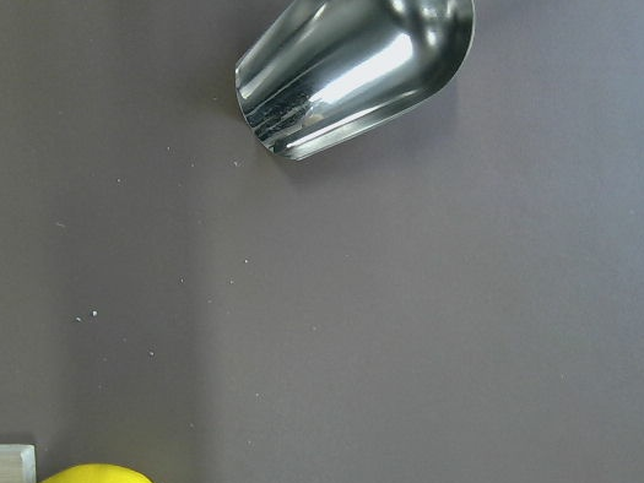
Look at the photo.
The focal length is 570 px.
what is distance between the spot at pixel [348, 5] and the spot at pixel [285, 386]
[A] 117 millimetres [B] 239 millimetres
B
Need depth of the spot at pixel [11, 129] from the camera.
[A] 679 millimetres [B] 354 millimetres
B
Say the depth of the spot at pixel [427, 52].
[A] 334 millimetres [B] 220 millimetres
A
